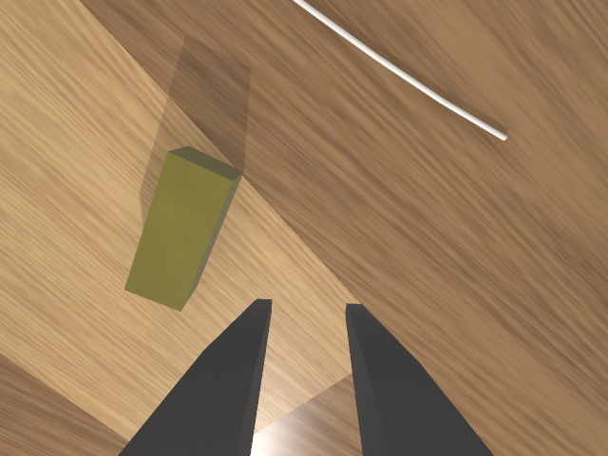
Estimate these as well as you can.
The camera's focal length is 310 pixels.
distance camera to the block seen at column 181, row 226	0.211 m
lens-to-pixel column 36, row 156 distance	0.232 m
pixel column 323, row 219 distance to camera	0.246 m
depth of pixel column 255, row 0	0.196 m
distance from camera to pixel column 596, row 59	0.205 m
